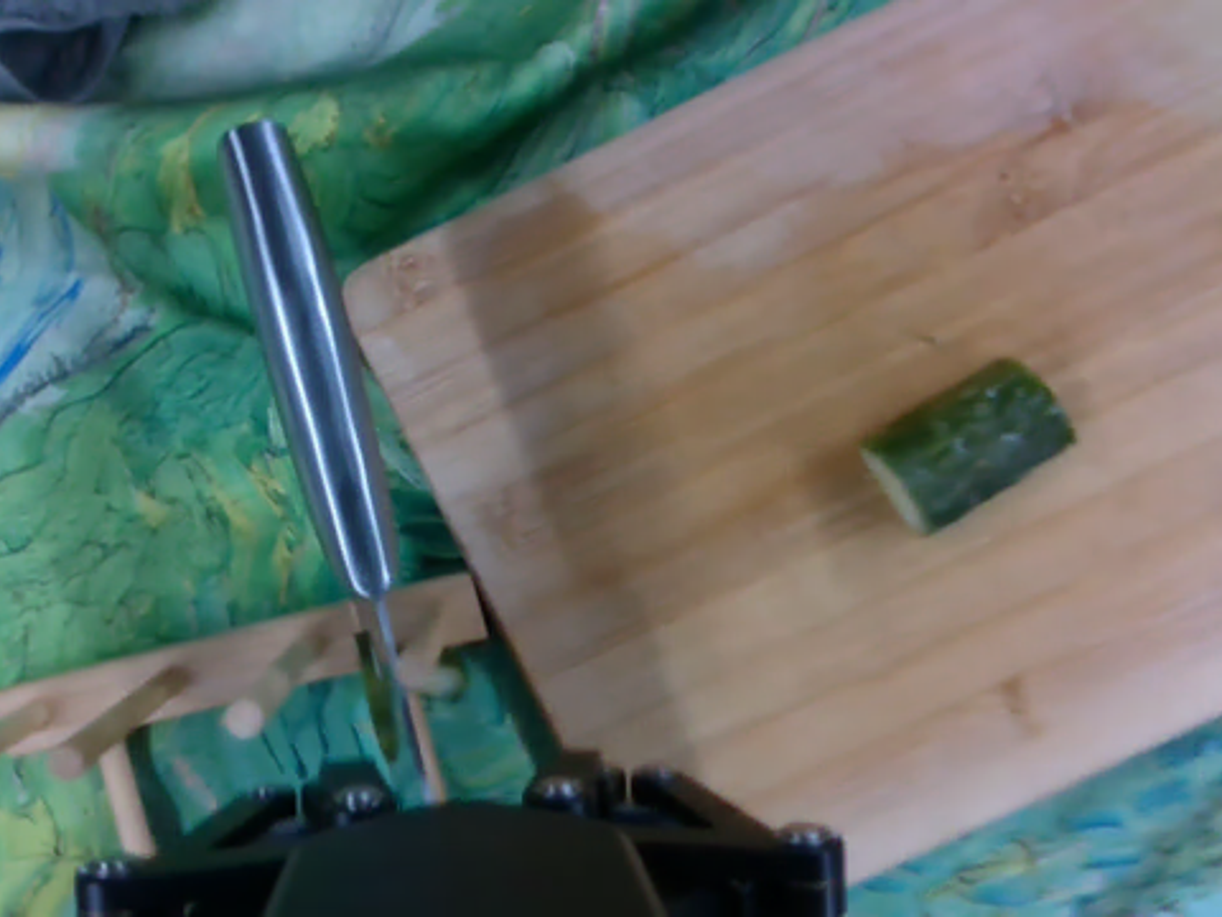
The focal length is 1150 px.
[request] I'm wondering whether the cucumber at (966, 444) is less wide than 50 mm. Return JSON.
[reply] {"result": true}
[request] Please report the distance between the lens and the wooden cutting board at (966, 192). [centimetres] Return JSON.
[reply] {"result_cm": 34.6}
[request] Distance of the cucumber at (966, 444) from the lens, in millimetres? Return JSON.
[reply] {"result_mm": 332}
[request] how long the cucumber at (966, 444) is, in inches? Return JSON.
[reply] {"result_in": 2.1}
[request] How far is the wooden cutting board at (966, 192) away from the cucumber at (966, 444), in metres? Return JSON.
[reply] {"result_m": 0.078}
